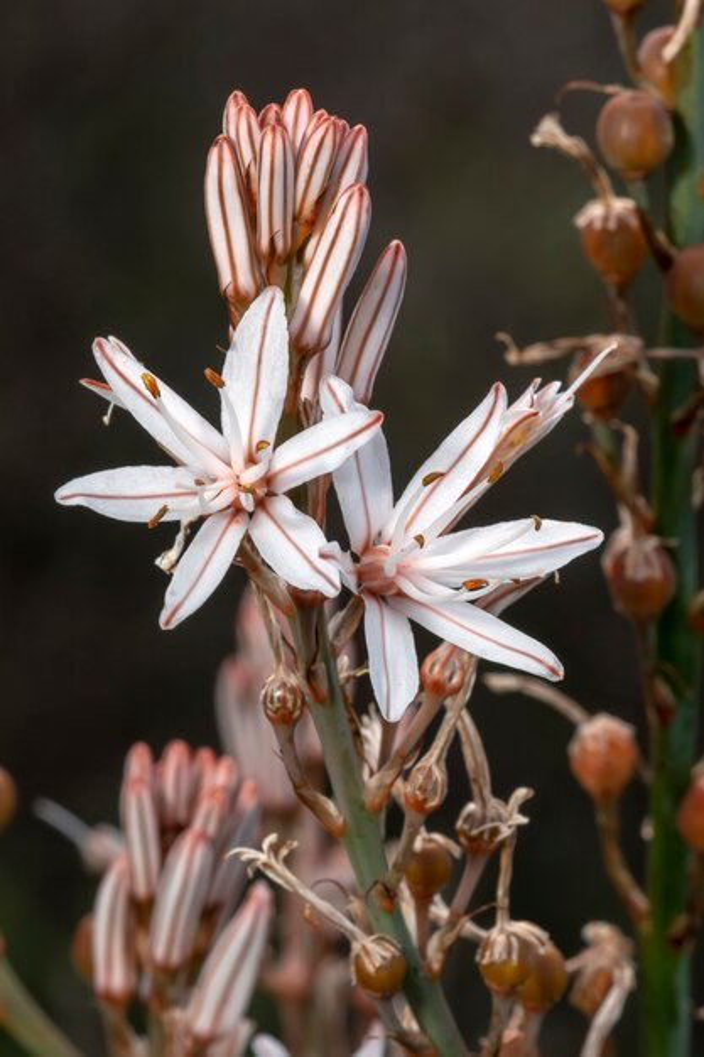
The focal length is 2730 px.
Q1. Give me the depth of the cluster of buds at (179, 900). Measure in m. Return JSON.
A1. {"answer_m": 0.303}

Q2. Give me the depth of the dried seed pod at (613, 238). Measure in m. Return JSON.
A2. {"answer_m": 0.290}

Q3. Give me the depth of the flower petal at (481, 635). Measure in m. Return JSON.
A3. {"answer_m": 0.240}

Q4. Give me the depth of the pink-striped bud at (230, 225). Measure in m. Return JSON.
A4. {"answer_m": 0.246}

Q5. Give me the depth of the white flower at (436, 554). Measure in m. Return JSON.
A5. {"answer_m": 0.247}

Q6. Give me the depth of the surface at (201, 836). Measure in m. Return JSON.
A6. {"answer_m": 0.304}

